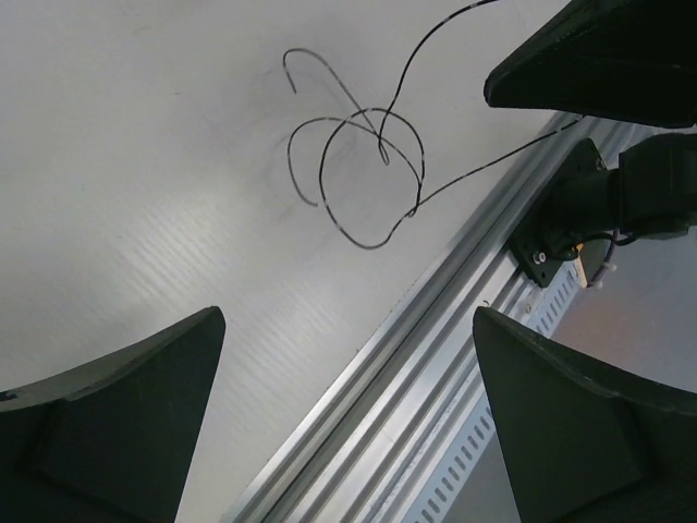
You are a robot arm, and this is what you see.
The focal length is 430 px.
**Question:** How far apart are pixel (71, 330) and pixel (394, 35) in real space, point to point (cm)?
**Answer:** About 33.5 centimeters apart.

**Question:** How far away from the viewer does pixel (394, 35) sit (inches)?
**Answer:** It's about 14.6 inches away.

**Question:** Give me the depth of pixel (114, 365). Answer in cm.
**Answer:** I'd estimate 9.2 centimeters.

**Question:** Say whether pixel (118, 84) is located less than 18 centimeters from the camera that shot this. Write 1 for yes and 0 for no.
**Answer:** 0

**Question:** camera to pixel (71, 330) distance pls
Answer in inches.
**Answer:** Roughly 9.4 inches.

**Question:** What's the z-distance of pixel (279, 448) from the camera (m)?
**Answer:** The camera is 0.298 meters from pixel (279, 448).

